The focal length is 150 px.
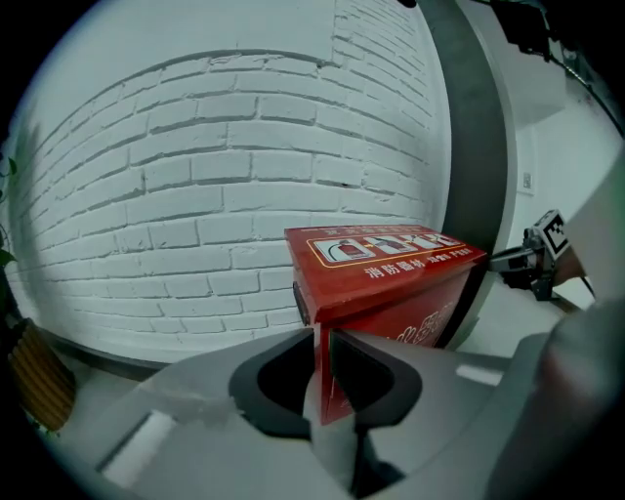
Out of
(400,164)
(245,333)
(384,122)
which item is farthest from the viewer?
(245,333)

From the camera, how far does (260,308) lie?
0.362 meters

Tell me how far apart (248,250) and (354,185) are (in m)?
0.287

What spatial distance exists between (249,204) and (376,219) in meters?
0.315

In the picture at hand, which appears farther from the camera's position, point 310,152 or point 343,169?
point 343,169

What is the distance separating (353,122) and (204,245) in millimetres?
432

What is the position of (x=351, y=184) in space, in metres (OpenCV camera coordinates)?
(0.086, -0.157, 0.323)

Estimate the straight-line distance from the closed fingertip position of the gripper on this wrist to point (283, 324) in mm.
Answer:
348

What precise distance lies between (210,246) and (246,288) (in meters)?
0.129

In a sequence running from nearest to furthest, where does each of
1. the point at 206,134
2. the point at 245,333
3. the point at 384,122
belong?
the point at 206,134
the point at 384,122
the point at 245,333

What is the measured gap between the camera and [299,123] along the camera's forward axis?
0.246 metres

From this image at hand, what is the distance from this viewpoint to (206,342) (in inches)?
13.60

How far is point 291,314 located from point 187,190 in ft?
1.288

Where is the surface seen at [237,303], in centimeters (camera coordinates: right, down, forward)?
(-19.4, 13.3, 33.8)

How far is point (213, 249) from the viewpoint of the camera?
0.920ft

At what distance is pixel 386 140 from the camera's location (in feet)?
1.007

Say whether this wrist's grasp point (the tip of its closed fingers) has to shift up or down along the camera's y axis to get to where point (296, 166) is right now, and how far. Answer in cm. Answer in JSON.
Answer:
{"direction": "up", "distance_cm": 22.7}

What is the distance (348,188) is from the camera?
0.325m

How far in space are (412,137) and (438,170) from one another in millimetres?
156

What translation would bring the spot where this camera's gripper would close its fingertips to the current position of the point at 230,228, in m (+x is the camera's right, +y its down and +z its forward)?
(-0.180, -0.101, 0.169)

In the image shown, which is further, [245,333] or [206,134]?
[245,333]

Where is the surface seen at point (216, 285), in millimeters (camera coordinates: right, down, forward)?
(-231, 82, 306)

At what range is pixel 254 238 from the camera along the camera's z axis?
0.302 meters

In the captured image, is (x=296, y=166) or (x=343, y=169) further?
(x=343, y=169)

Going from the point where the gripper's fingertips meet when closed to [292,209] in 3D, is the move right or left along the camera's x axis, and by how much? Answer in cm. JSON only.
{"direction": "left", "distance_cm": 5.5}

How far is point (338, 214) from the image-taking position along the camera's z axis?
341mm

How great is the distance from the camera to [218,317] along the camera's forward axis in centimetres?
33.4
